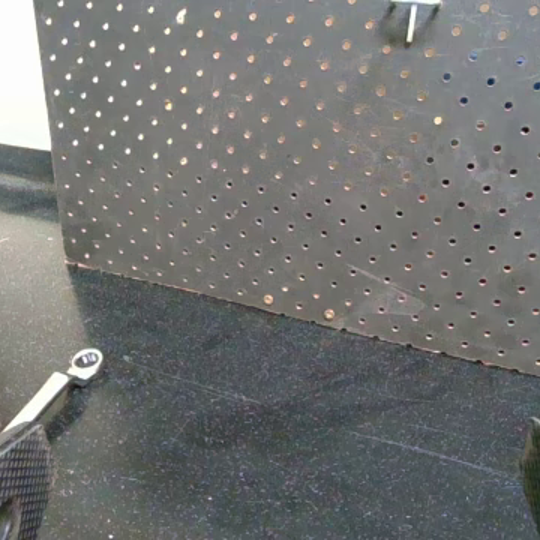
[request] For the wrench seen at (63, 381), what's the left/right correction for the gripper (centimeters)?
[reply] Left by 14.7 cm
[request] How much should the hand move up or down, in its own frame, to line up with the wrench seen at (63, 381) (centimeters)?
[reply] Down by 12.8 cm
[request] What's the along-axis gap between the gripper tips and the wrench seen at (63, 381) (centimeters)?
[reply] 16.6 cm
